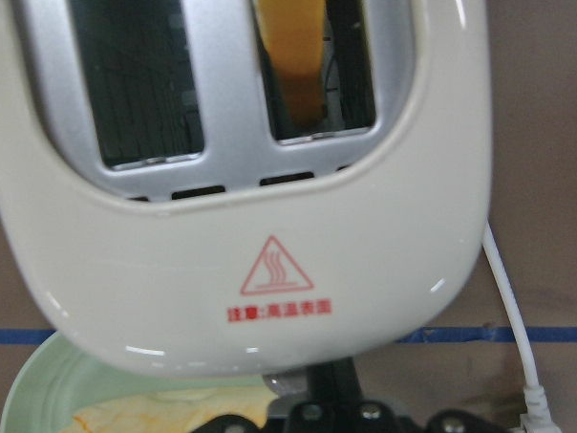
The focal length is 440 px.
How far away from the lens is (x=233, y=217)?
10.4 centimetres

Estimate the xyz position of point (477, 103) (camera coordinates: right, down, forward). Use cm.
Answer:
(4.3, -2.6, 10.1)

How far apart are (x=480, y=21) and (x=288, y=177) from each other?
2.19 inches

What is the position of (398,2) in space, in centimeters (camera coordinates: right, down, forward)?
(2.4, -4.7, 9.8)

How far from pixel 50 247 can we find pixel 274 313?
0.056 m

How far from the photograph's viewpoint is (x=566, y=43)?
0.810 feet

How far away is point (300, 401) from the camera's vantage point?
0.120 metres

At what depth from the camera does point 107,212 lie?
0.344 ft

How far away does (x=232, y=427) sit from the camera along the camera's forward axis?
0.104m

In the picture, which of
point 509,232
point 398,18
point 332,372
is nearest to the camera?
point 398,18

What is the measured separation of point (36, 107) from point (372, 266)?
8.7 centimetres

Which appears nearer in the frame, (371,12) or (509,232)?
(371,12)

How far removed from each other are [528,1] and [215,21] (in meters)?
0.222

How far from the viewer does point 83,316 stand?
11.0 centimetres

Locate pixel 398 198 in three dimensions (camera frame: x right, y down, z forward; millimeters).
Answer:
(26, -4, 102)

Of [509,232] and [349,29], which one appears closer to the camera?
[349,29]

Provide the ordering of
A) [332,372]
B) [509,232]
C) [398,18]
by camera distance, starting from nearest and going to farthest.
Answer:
[398,18] < [332,372] < [509,232]

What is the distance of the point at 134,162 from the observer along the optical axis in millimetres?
111

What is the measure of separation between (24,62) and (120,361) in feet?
0.248

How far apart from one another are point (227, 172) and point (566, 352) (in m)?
0.267

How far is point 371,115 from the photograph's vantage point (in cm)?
10.6

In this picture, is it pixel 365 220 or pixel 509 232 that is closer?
pixel 365 220

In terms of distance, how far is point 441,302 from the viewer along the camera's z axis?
10.9 centimetres
